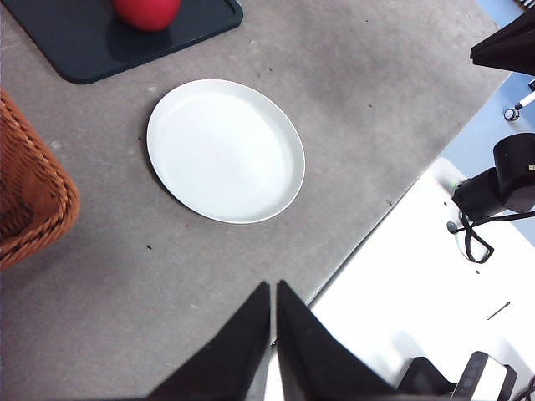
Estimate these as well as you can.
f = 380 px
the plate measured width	0.188 m
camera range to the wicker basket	0.322 m
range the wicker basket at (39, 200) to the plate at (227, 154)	0.198 m
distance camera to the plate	0.448 m
